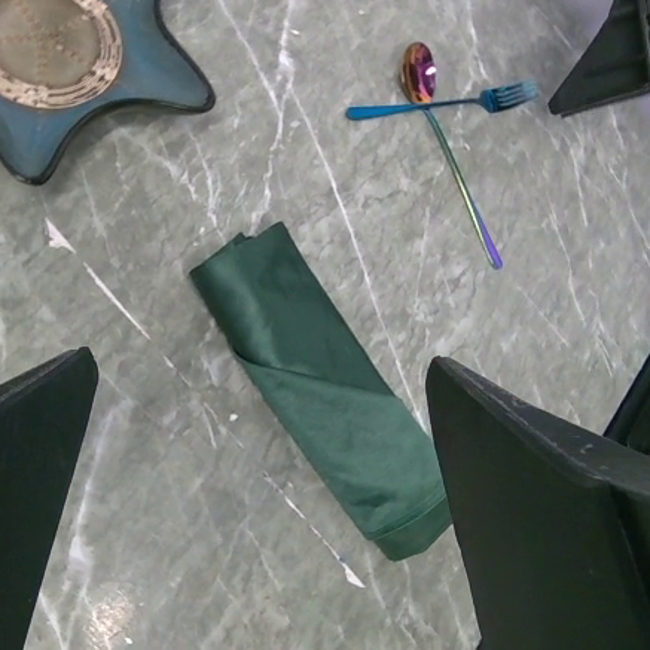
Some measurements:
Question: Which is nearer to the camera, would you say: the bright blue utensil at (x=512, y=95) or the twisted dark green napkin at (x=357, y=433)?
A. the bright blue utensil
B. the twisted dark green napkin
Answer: B. the twisted dark green napkin

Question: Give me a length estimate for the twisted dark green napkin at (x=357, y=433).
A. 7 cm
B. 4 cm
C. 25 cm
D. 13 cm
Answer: C. 25 cm

